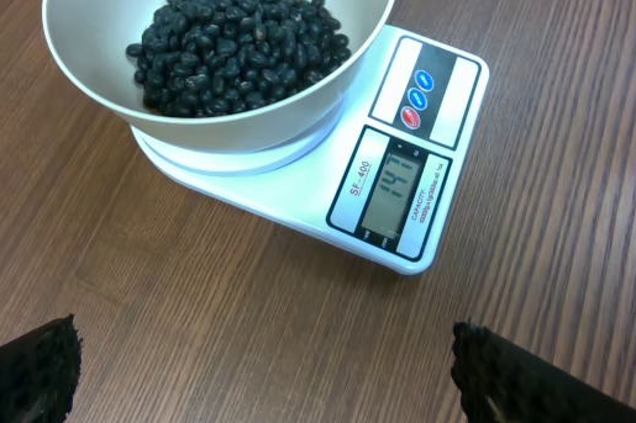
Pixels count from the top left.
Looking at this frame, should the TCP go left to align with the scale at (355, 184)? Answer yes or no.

No.

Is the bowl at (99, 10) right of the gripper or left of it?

Left.

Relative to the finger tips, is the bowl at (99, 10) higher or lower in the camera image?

Higher.

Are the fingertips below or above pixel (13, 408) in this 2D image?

Above.

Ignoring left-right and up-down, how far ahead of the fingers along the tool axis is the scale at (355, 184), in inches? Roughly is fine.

6 in.

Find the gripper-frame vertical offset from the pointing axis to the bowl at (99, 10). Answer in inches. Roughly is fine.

3 in up.

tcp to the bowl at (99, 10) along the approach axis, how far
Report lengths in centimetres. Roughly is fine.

18 cm.

